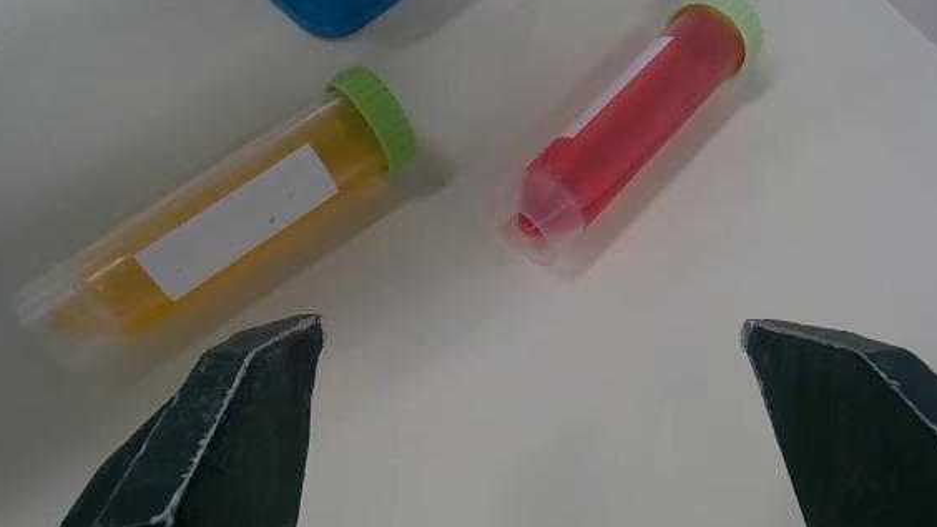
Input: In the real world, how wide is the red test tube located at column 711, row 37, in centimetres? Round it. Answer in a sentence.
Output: The real-world width of the red test tube located at column 711, row 37 is close to 3 cm.
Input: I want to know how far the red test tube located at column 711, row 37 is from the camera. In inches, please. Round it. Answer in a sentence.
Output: The red test tube located at column 711, row 37 sits 9 in from the camera.
